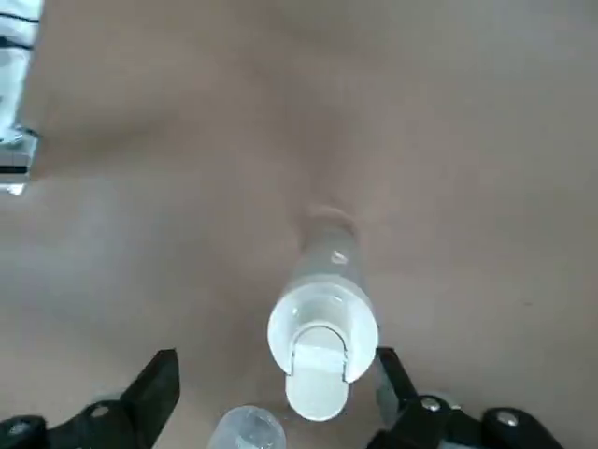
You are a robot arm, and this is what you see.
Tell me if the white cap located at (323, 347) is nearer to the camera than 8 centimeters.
No
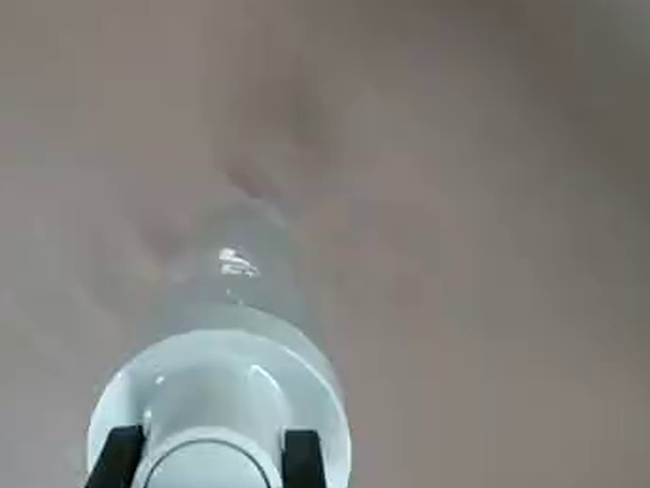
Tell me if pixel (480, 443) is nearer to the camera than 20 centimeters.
No
